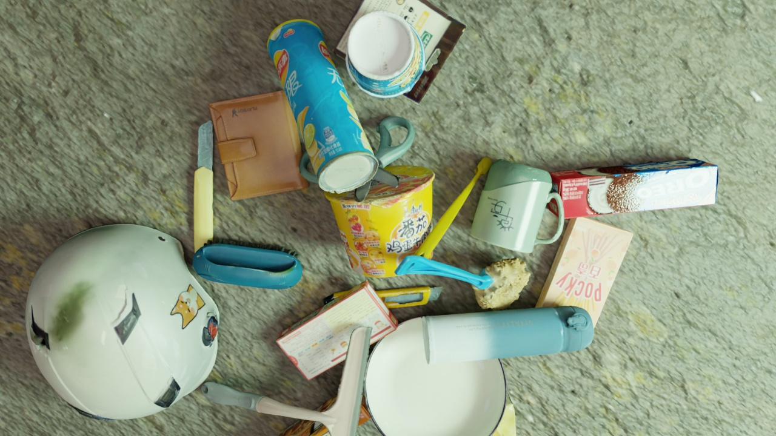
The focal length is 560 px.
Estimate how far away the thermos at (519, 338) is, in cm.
73.7
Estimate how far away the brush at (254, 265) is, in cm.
73.8
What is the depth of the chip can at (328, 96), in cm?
64.4
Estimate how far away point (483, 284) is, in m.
0.672
